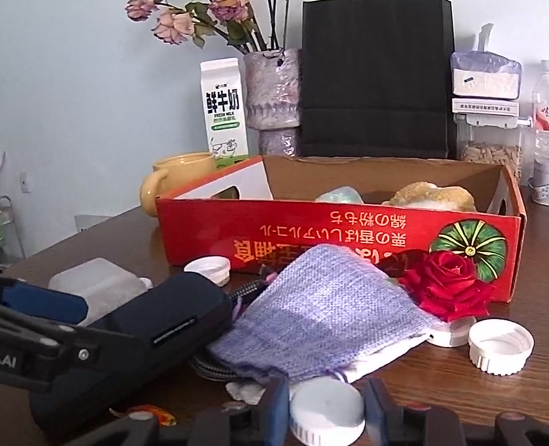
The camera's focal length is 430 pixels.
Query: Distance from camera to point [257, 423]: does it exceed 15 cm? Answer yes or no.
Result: No
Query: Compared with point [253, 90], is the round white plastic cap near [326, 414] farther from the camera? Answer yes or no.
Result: No
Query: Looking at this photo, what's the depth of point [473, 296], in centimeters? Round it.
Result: 25 cm
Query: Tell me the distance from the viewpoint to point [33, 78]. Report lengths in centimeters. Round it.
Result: 135 cm
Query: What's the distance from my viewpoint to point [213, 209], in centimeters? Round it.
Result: 38 cm
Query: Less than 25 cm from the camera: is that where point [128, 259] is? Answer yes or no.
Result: No
